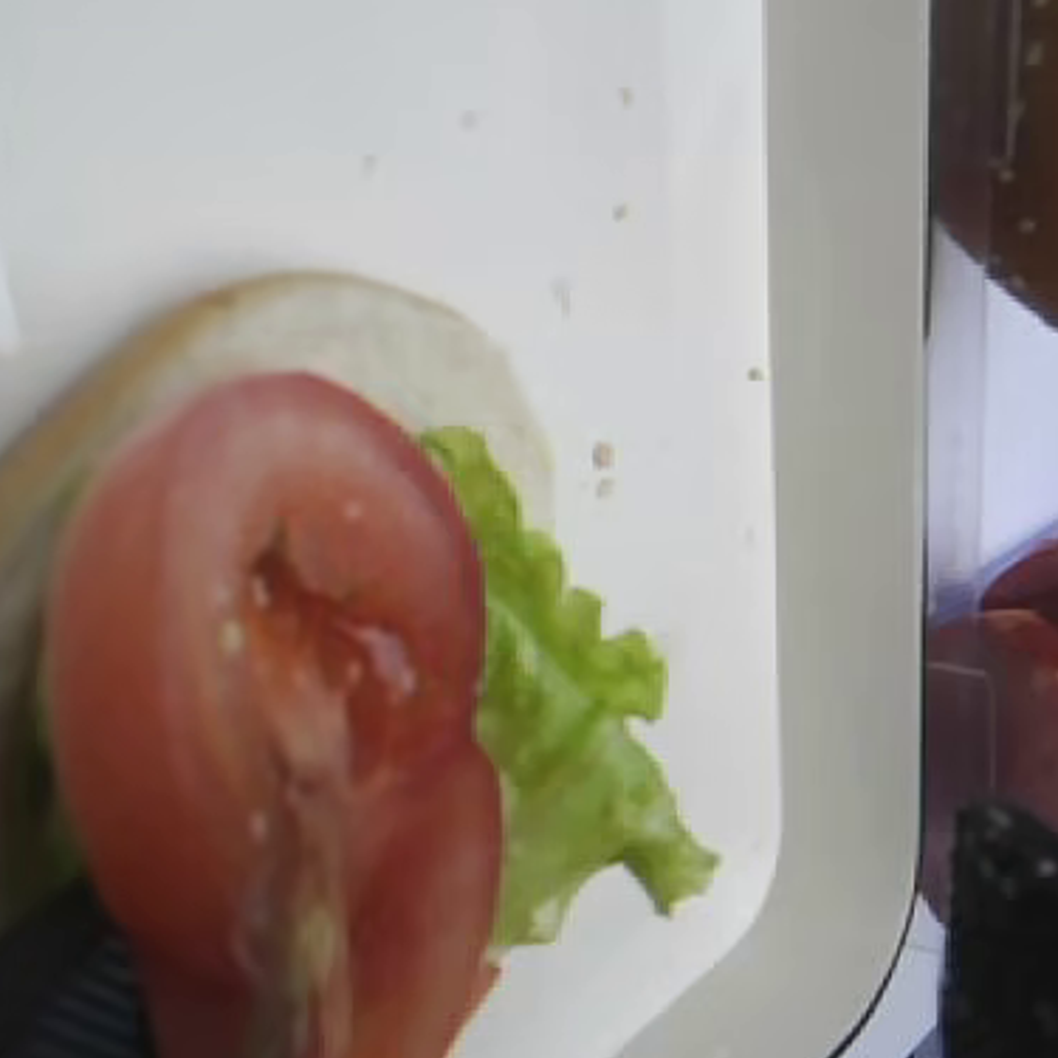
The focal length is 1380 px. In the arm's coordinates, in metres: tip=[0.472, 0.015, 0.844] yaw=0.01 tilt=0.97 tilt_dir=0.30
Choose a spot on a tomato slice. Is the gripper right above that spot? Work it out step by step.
Tomato slice: at (269, 602)
Going straight down, the gripper lands at: (182, 801)
Gap right in the image: about -0.025 m, ignoring height (the point only appears right of the landing spot because of the viewpoint)
Gap up in the image: about 0.029 m
Image right, in the arm's axes = (cos(yaw), sin(yaw)) = (cos(0.01), sin(0.01)) = (1.000, 0.010)
Image up, in the arm's axes = (-sin(yaw), cos(yaw)) = (-0.010, 1.000)
Move = gap right * image right + gap up * image up = -0.025 * (1.000, 0.010) + 0.029 * (-0.010, 1.000) = (-0.025, 0.029) m
Goal = tip + move = (0.472, 0.015) + (-0.025, 0.029) = (0.447, 0.044) m
Distance to move = sqrt((-0.025)^2 + 0.029^2) = 0.038 m
Lined up (within 0.02 m)? 0.038 >= 0.02, so no
